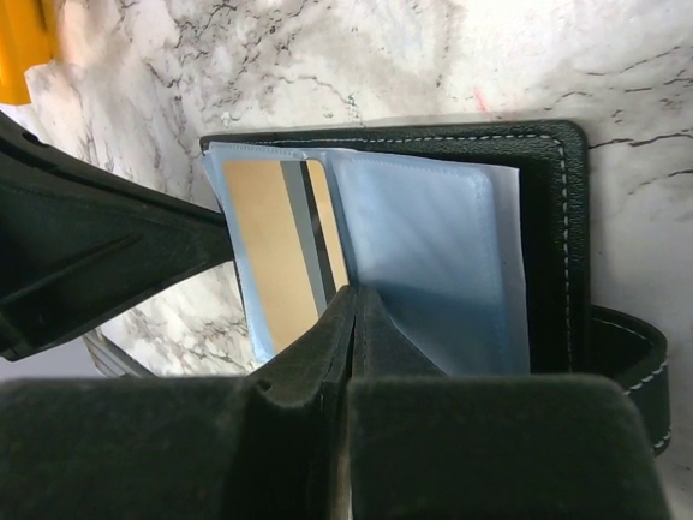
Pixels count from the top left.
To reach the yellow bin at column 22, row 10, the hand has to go left.
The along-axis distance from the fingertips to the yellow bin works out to seven inches.
